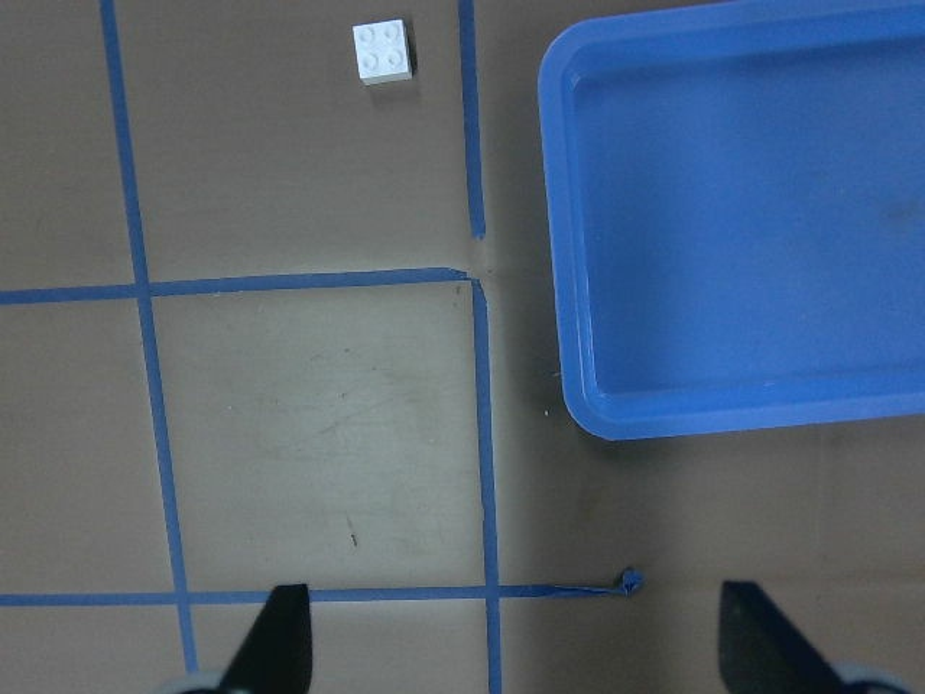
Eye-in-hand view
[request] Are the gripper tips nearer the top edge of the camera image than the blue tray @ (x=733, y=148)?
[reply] no
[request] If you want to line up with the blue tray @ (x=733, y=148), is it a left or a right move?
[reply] right
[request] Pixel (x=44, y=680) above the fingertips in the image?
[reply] no
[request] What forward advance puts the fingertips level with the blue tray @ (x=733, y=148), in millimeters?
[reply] 305 mm
